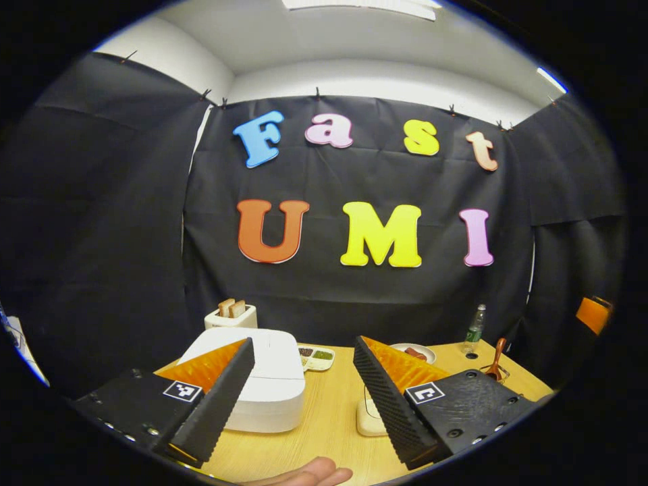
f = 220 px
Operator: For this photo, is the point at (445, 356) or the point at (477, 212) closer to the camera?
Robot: The point at (445, 356) is closest.
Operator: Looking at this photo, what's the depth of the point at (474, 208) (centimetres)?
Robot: 78.3 centimetres.
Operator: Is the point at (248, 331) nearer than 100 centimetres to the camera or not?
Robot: yes
